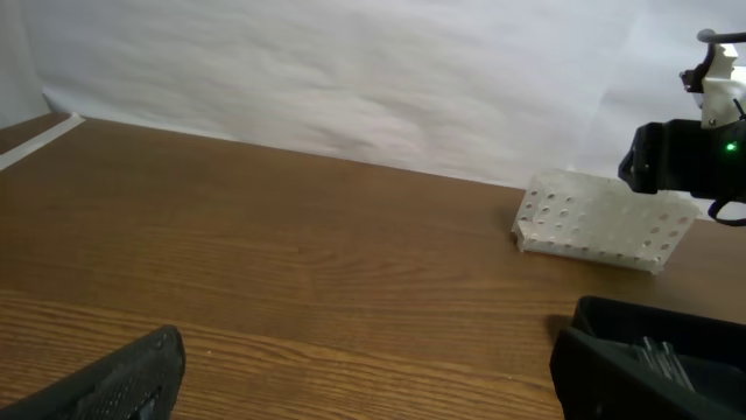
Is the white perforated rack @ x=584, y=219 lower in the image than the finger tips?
No
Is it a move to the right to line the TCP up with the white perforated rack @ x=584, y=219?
Yes
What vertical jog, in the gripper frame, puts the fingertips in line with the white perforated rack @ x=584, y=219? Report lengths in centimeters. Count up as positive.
-14
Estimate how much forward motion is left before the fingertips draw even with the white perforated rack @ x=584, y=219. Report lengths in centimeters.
34
